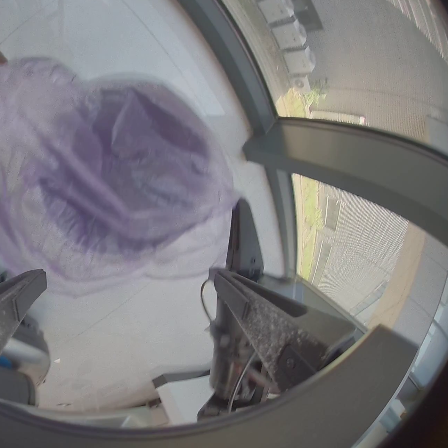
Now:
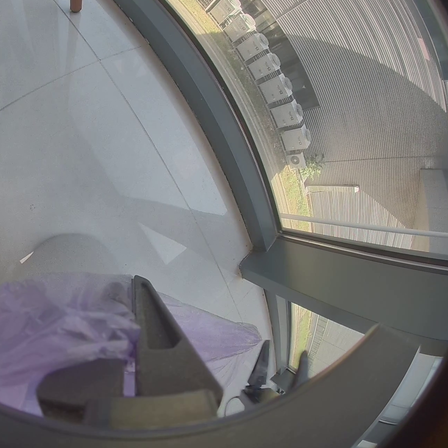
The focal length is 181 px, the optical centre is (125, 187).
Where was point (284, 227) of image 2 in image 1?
[279, 112]
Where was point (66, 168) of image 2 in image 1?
[85, 62]
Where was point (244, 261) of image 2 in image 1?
[246, 143]
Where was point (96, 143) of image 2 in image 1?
[106, 39]
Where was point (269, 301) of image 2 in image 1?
[273, 189]
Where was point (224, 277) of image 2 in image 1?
[229, 157]
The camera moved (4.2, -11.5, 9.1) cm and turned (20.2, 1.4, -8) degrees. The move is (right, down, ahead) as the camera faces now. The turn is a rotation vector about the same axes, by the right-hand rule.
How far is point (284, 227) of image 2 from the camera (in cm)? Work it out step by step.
In image 1: (279, 112)
Lens distortion: too large to triangulate
Depth ≈ 40.8 cm
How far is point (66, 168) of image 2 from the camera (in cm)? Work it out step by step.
In image 1: (85, 62)
Lens distortion: too large to triangulate
Depth ≈ 32.8 cm
